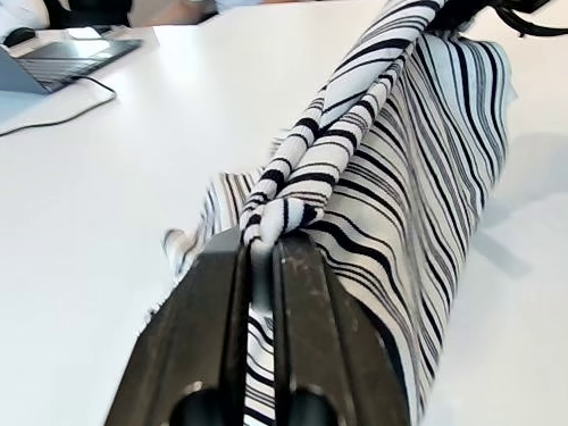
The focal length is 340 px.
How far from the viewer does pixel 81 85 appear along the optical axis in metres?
0.600

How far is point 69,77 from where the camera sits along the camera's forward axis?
2.043ft

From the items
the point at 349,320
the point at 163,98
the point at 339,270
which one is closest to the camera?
the point at 349,320

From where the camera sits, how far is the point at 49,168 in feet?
1.305

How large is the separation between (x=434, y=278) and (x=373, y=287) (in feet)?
0.250

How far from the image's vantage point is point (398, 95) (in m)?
0.157

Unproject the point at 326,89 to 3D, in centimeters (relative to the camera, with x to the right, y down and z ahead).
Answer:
(1.4, -4.2, 11.8)

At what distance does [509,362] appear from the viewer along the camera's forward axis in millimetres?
177

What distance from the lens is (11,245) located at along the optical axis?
302 millimetres

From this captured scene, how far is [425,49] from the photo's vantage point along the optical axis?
0.577ft

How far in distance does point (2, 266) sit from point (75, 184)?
112mm

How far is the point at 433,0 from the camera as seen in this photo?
13.9cm

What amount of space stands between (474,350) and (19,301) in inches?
12.07

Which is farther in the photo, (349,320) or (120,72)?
(120,72)

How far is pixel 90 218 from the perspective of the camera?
31.3 cm

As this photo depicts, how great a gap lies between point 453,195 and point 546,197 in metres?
0.118

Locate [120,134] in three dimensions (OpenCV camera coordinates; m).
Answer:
(-0.210, -0.101, 0.437)

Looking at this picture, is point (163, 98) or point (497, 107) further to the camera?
point (163, 98)

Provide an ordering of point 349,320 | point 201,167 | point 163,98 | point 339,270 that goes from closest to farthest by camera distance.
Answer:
point 349,320 → point 339,270 → point 201,167 → point 163,98

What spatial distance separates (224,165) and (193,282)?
0.940 feet

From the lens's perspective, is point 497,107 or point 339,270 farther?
point 497,107

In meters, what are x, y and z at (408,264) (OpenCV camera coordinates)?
(0.048, 0.020, 0.133)

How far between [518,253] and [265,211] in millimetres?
206
